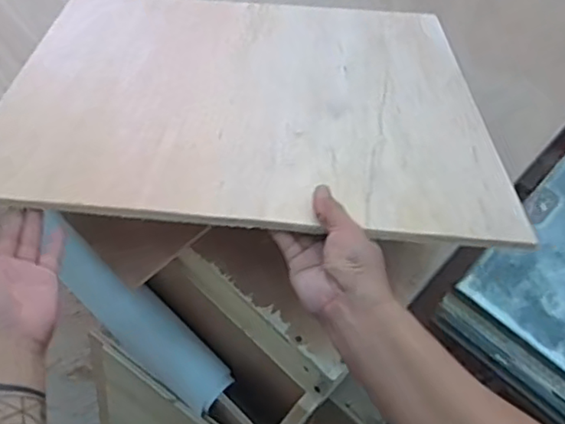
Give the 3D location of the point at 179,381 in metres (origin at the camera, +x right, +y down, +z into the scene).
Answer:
(-0.150, 0.245, 0.869)

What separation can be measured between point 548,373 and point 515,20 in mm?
656

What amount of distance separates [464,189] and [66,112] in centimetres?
44.8

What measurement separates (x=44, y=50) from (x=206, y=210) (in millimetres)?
390

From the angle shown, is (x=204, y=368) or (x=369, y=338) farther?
(x=204, y=368)

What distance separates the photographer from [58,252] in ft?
1.828

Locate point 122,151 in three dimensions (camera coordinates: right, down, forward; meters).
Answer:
(-0.173, -0.065, 0.636)

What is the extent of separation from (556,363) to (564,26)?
0.647 metres

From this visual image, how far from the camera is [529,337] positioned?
744 mm

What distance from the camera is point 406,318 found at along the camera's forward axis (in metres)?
0.497

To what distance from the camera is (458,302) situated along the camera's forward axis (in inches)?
30.06

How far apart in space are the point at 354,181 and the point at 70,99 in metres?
0.350

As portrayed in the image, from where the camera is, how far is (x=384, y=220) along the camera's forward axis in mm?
589

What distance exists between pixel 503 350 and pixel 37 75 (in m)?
0.653

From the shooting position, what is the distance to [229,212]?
57.8 cm

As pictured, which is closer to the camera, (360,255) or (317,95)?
(360,255)

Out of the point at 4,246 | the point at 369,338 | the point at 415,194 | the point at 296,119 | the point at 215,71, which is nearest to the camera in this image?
the point at 369,338

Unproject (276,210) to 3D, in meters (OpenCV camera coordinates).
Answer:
(-0.007, -0.001, 0.588)

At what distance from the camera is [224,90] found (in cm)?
74.4

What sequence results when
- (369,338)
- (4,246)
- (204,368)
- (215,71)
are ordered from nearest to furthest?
(369,338) → (4,246) → (215,71) → (204,368)

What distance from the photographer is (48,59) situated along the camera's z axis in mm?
756

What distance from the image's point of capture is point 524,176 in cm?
85.9
